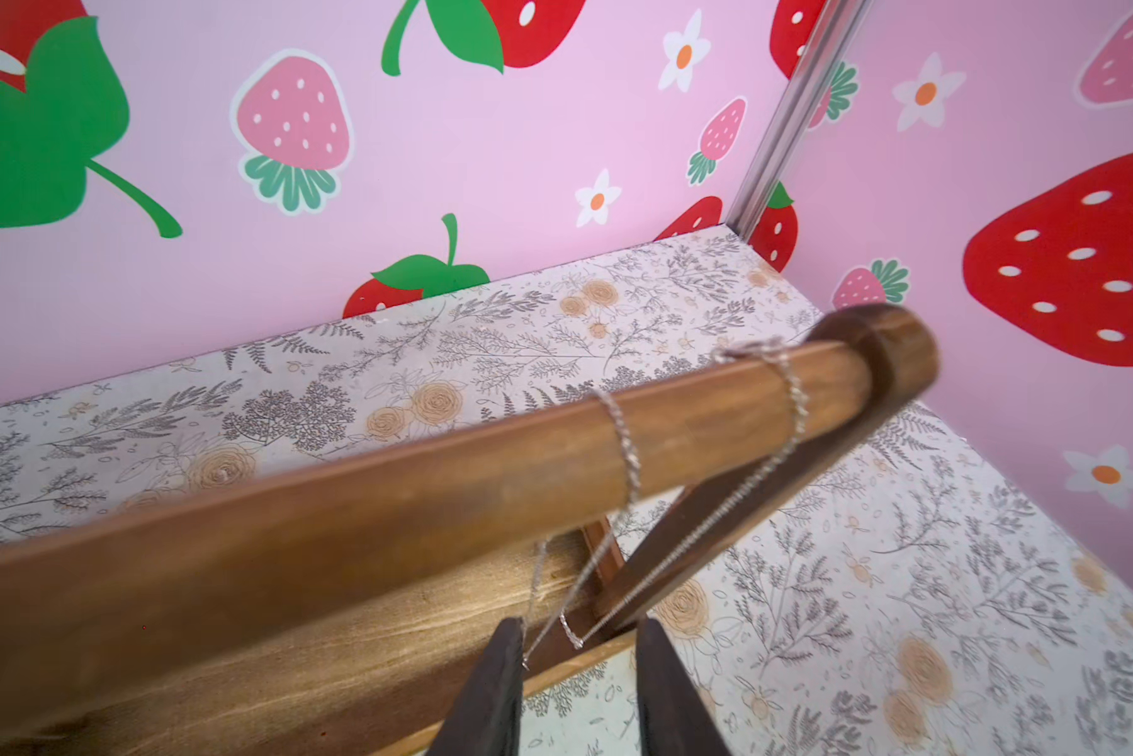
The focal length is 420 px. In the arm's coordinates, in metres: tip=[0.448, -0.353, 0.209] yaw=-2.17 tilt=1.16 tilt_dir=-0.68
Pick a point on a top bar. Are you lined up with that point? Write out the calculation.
Top bar: pixel (393, 503)
Spot straight below the gripper: (531, 711)
Gap right in the image ~ -0.033 m
Gap up in the image ~ 0.000 m
Image right, in the arm's axes = (cos(yaw), sin(yaw)) = (cos(-2.17), sin(-2.17)) = (-0.564, -0.826)
Image up, in the arm's axes = (-sin(yaw), cos(yaw)) = (0.826, -0.564)
Move = gap right * image right + gap up * image up = -0.033 * (-0.564, -0.826) + 0.000 * (0.826, -0.564) = (0.019, 0.027) m
Target = tip + move = (0.448, -0.353) + (0.019, 0.027) = (0.467, -0.326) m
Length of the move = sqrt(0.019**2 + 0.027**2) = 0.033 m
Lined up (within 0.02 m)? 0.033 >= 0.02, so no
